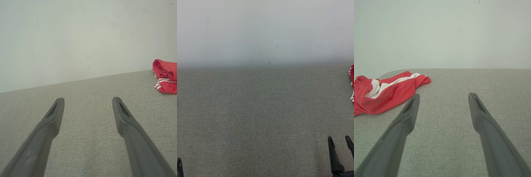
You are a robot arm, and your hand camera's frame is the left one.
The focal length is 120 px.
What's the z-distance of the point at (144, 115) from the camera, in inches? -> 8.9 in
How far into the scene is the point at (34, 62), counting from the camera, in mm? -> 664 mm
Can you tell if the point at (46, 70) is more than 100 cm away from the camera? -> No
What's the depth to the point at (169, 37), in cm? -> 51.5 cm
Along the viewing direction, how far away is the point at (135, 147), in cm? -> 6.3 cm
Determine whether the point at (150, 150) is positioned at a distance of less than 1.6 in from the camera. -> No
